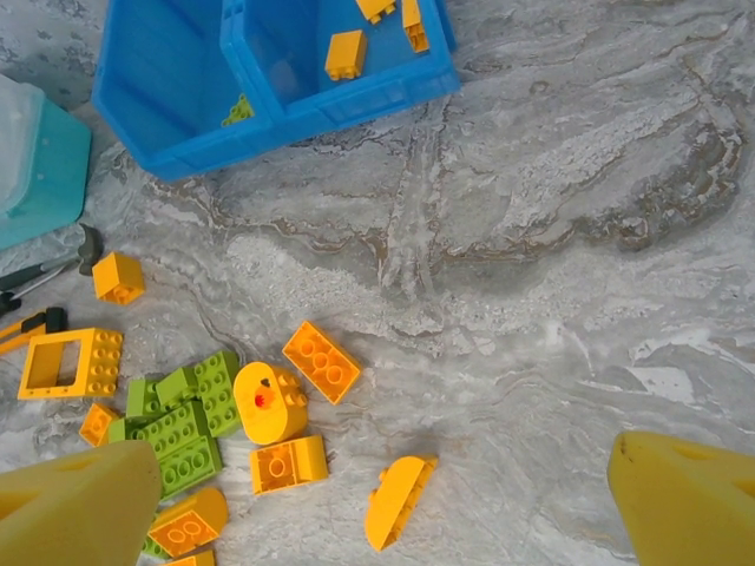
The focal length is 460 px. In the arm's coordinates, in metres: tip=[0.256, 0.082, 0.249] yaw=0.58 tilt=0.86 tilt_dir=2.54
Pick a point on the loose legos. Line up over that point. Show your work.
Loose legos: pixel (189, 430)
Where the gripper would land: (530, 446)
Gap right in the image ≈ -0.264 m
Gap up in the image ≈ 0.014 m
Image right, in the arm's axes = (cos(yaw), sin(yaw)) = (cos(0.58), sin(0.58)) = (0.836, 0.548)
Image up, in the arm's axes = (-sin(yaw), cos(yaw)) = (-0.548, 0.836)
Move = gap right × image right + gap up × image up = -0.264 × (0.836, 0.548) + 0.014 × (-0.548, 0.836) = (-0.228, -0.133) m
Goal = tip + move = (0.256, 0.082) + (-0.228, -0.133) = (0.028, -0.051) m
Length of the move = √((-0.228)² + (-0.133)²) = 0.264 m
Lined up before the move (within 0.02 m)? 0.264 ≥ 0.02, so no
